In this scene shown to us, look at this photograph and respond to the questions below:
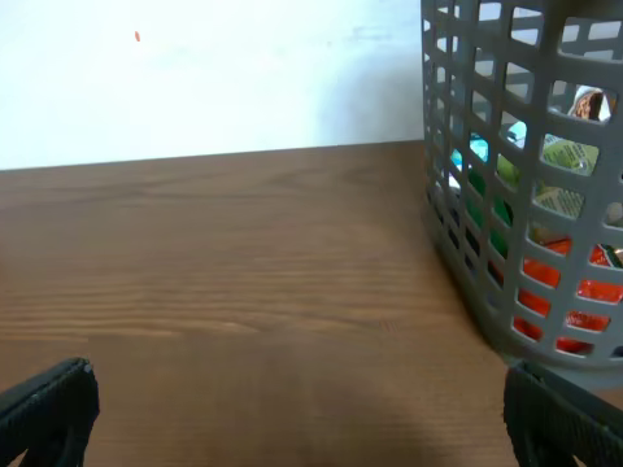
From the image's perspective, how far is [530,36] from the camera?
0.622ft

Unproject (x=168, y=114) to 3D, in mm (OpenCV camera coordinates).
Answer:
(-202, -167, 585)

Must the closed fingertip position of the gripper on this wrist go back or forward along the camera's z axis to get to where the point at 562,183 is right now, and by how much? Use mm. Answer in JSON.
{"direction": "forward", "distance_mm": 87}

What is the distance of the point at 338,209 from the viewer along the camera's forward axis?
0.469 m

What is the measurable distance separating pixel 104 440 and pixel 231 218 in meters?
0.259

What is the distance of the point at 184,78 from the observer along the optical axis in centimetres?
55.8

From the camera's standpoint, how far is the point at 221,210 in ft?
1.579

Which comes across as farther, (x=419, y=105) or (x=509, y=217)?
(x=419, y=105)

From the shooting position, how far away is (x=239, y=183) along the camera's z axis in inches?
21.04

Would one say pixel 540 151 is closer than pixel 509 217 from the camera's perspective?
Yes

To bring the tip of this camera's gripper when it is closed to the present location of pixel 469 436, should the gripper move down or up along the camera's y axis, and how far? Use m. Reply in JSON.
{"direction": "down", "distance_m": 0.086}

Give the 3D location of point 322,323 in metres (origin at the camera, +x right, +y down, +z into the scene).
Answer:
(0.008, 0.070, 0.329)

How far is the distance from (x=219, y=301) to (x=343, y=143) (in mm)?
346

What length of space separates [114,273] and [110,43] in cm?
32.0

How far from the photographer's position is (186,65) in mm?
550

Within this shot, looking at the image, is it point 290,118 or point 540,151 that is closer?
point 540,151

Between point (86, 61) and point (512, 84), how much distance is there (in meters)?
0.537

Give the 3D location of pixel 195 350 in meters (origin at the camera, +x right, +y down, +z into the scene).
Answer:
(-0.087, 0.088, 0.313)

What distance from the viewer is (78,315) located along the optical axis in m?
0.350

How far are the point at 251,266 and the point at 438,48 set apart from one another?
9.31 inches

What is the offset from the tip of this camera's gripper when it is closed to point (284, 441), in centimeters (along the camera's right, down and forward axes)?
(-1.2, 9.1, 15.6)

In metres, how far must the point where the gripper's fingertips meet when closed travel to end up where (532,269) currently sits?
0.180

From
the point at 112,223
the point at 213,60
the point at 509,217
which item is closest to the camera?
the point at 509,217

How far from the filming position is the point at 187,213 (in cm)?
48.3

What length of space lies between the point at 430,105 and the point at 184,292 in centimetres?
25.8

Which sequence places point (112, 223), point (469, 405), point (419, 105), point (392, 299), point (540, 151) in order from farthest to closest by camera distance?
1. point (419, 105)
2. point (112, 223)
3. point (392, 299)
4. point (469, 405)
5. point (540, 151)

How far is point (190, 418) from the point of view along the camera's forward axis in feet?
0.877
